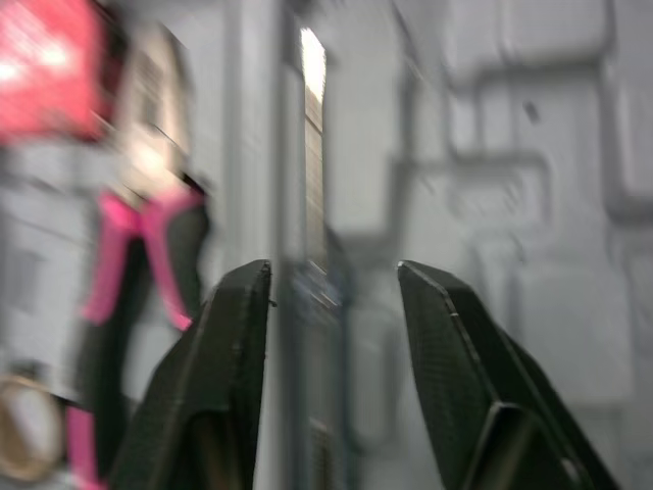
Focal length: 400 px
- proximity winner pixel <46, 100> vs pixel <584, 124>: pixel <584, 124>
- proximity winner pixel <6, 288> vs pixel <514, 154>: pixel <514, 154>
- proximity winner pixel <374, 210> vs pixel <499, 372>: pixel <499, 372>
